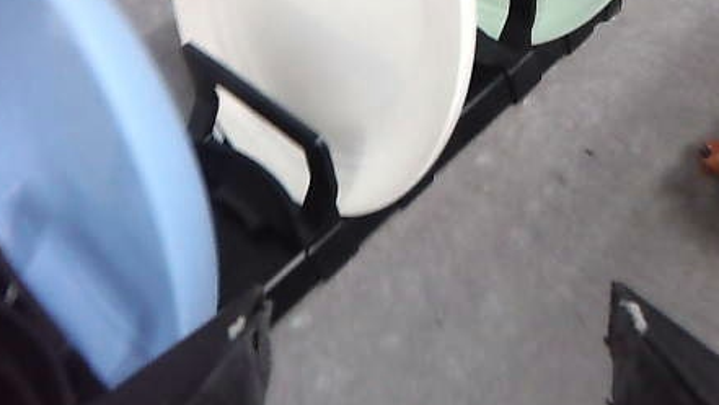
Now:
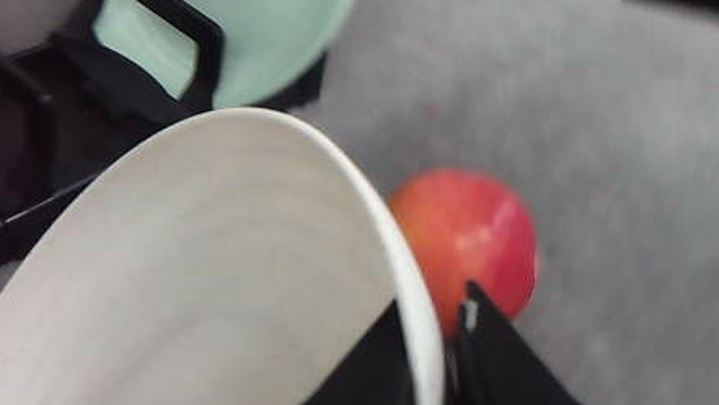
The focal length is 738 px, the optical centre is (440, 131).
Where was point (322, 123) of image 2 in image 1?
[630, 32]
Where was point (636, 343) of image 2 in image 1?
out of view
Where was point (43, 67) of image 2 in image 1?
hidden
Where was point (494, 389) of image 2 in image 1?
on the gripper
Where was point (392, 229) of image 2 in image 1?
moved
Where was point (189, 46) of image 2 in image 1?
out of view
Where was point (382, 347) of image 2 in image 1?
on the gripper
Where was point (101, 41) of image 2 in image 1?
out of view
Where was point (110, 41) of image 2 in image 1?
out of view
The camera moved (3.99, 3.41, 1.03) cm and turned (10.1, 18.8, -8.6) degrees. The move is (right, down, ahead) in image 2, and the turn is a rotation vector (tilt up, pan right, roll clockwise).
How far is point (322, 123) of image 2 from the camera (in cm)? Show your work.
In image 1: (630, 32)
Lens distortion: small
Corrected for the turn = (630, 32) rotated by (-10.1, -18.8, 8.6) degrees = (386, 175)
Shift in x = 386 - 322 = 64 px
Pixels from centre = 386 - 440 = -54 px
Depth = (focal length × move right - pixels from centre × move ahead) / shift = (738 × 3.99 - (-54) × 1.03) / 64 = (2944.62 - (-55.62)) / 64 = 3000.24 / 64 = 46.9 cm
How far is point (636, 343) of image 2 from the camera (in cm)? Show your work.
In image 1: out of view, so can't triangulate
Estimated depth ≈ 39.1 cm
